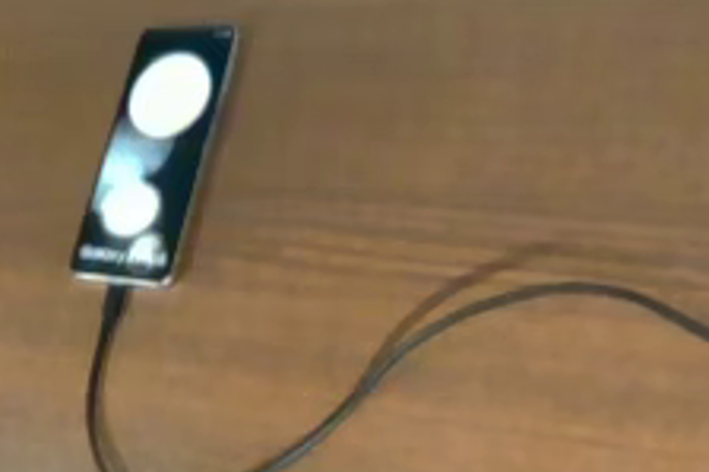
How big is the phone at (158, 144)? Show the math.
Physical size: about 16.5 cm
Edges: (119, 282), (192, 29)
Size in pixels = sqrt((192 - 119)^2 + (282 - 29)^2) = 263 px
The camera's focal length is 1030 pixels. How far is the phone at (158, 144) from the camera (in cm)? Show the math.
Distance = focal length * physical size / size in pixels = 1030 * 16.5 / 263 = 64.6 cm
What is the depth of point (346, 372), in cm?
50.8
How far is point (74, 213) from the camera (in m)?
0.628
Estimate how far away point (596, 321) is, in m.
0.463
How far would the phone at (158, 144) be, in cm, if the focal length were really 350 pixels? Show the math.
Distance = focal length * physical size / size in pixels = 350 * 16.5 / 263 = 22.0 cm
